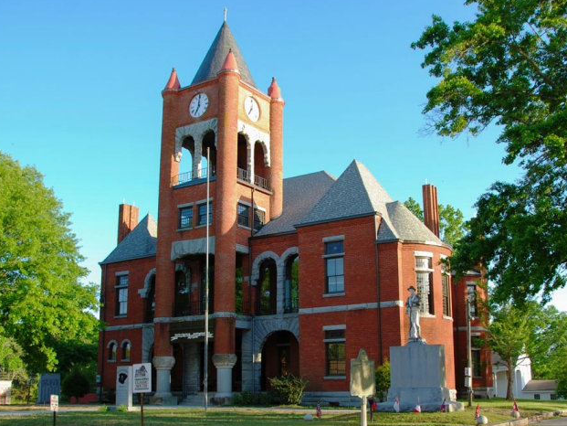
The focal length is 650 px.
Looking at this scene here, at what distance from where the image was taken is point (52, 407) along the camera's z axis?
683 inches

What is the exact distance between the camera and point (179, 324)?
40148 mm

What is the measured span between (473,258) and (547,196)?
312cm

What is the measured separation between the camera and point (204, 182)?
41570mm

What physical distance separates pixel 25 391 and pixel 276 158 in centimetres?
3537

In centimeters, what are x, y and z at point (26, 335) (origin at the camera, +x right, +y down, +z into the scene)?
(-1323, 634, 3335)

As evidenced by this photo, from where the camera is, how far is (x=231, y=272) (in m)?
39.0

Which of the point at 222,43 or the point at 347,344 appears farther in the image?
the point at 222,43

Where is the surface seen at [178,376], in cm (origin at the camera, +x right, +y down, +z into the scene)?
(-724, 1123, 4448)

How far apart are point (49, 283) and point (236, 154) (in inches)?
561

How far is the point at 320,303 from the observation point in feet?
120

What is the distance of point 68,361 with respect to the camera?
2119 inches

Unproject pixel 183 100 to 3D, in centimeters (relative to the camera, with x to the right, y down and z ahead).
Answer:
(-685, -776, 4447)

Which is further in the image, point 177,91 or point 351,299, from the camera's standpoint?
point 177,91

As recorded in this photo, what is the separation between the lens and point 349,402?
3392 cm

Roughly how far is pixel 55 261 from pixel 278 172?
1713 cm

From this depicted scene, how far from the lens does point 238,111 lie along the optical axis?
140ft

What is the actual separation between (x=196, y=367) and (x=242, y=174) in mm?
12838

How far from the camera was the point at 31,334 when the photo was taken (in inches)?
1322

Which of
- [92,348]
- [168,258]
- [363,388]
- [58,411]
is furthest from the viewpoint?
[92,348]

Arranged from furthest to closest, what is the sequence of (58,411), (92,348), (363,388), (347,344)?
1. (92,348)
2. (347,344)
3. (58,411)
4. (363,388)

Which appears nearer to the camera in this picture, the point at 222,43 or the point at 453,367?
the point at 453,367

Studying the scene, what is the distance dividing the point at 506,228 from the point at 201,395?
24250 millimetres
